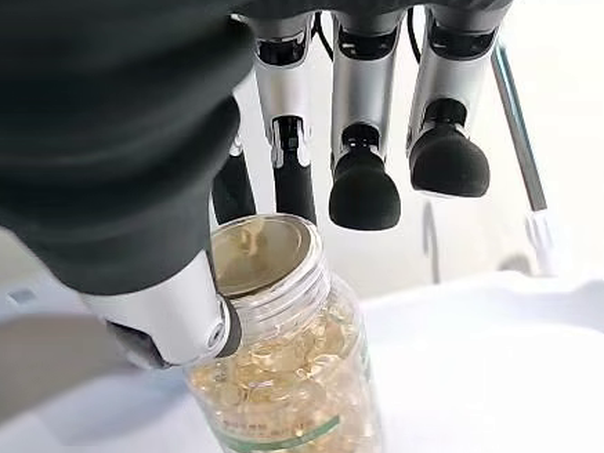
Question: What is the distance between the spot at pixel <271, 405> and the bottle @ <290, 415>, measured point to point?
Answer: 0.6 cm.

